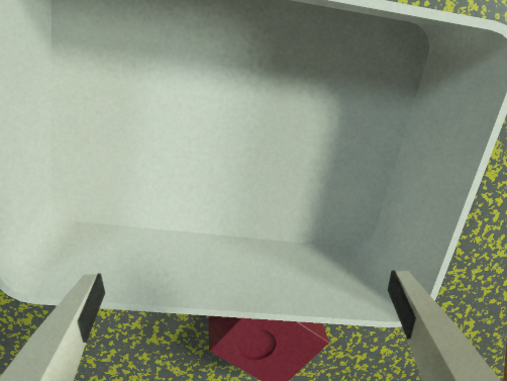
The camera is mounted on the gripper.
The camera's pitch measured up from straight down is 25°.
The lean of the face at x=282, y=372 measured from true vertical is 90°.
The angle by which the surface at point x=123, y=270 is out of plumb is 0°.
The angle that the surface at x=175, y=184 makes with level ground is 0°.
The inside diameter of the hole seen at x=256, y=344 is 1.2 inches.
